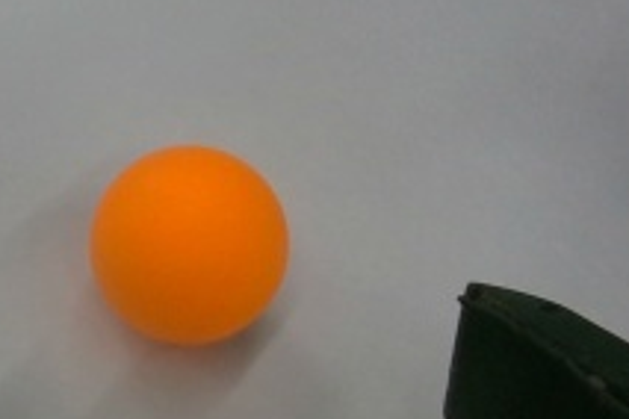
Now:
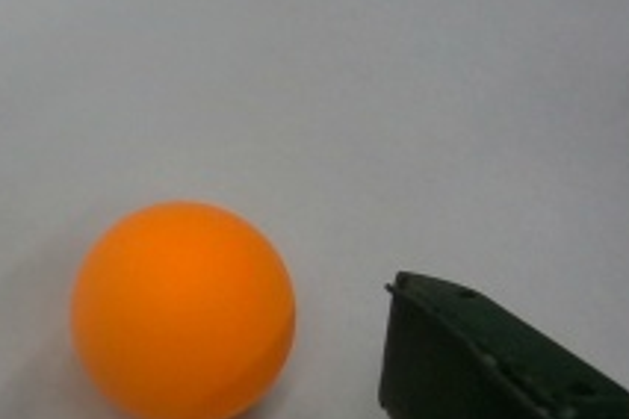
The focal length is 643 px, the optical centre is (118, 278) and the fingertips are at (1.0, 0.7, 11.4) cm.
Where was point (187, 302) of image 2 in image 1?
[194, 231]
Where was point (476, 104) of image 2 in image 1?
[460, 83]
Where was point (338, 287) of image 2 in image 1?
[329, 240]
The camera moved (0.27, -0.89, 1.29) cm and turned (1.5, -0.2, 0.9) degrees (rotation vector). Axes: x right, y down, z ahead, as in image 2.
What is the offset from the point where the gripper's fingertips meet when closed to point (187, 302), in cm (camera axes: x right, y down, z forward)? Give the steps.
In image 1: (194, 231)
Lens distortion: small
With the camera's turn undone = (194, 231) rotated by (-1.5, 0.2, -0.9) degrees = (196, 247)
Shift in y = 247 - 302 = -55 px
Pixels from centre = 247 - 278 = -31 px
Depth = (focal length · move down - pixels from centre · move ahead) / shift = (643 · (-0.89) - (-31) · 1.29) / (-55) = (-572.27 - (-39.99)) / (-55) = -532.28 / (-55) = 9.7 cm
Right of the camera = (x - centre x) · depth / focal length = (187 - 118) · 9.7 / 643 = 1.0 cm
Down from the camera = (y - centre y) · depth / focal length = (302 - 278) · 9.7 / 643 = 0.4 cm
Offset = (right, down, depth) - fingertips = (1.0, 0.4, 9.7) - (1.0, 0.7, 11.4) = (0.0, -0.3, -1.7) cm
Is that point where the fingertips would close? yes
